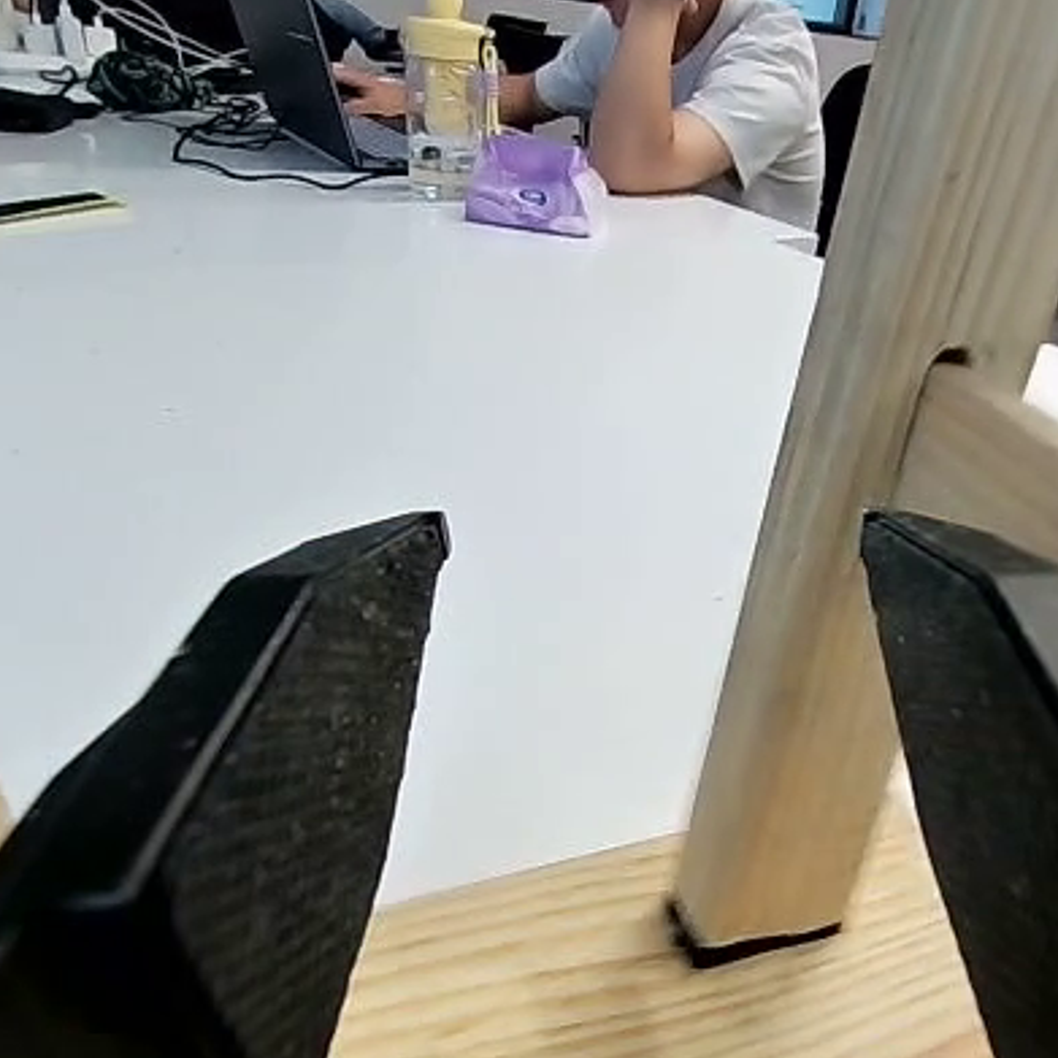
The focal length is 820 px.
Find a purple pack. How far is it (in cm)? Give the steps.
Location: (534, 182)
Edges: (530, 228), (543, 142)
Size in pixels = √((543 - 530)² + (228 - 142)²) = 87 px
True size ≈ 7.6 cm
Distance = focal length · true size / size in pixels = 820 · 7.6 / 87 = 71.6 cm
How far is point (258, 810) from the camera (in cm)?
5.9
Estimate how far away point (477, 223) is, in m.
0.780
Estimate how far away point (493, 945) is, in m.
0.157
